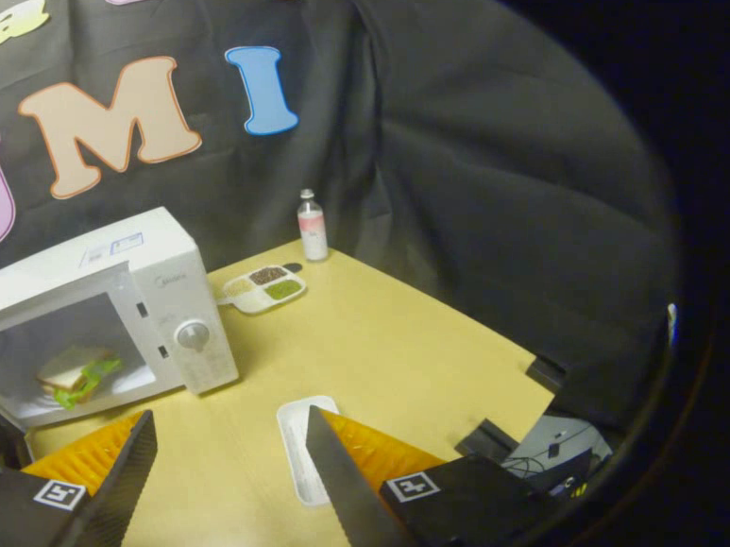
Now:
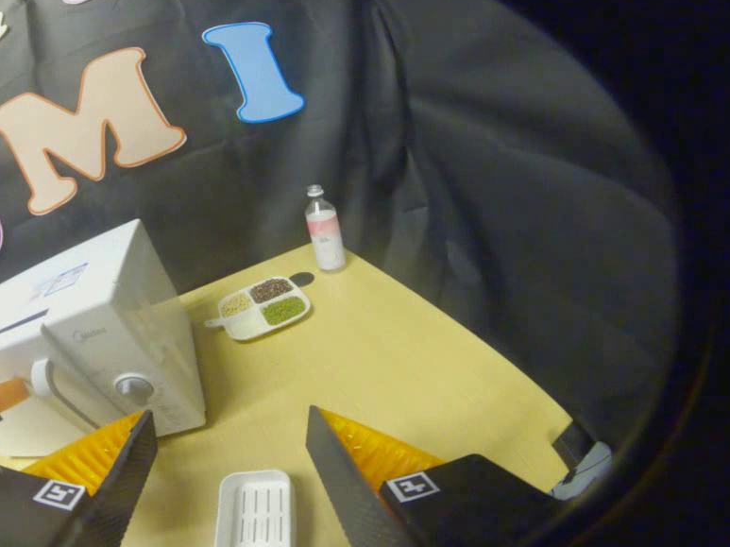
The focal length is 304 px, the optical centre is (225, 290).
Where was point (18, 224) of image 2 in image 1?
[32, 208]
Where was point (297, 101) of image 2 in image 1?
[293, 119]
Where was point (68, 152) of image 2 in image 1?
[97, 143]
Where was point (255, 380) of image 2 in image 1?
[269, 344]
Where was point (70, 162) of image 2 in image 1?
[97, 153]
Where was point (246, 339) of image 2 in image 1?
[254, 312]
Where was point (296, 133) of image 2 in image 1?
[289, 146]
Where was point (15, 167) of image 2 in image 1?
[43, 151]
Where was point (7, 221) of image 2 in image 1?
[21, 204]
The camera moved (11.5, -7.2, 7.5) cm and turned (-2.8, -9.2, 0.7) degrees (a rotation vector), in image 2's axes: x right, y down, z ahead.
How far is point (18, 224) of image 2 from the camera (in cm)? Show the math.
In image 1: (32, 208)
Lens distortion: too large to triangulate
Estimated depth: about 53.6 cm
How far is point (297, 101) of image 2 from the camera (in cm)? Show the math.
In image 1: (293, 119)
Lens distortion: too large to triangulate
Estimated depth: about 52.6 cm
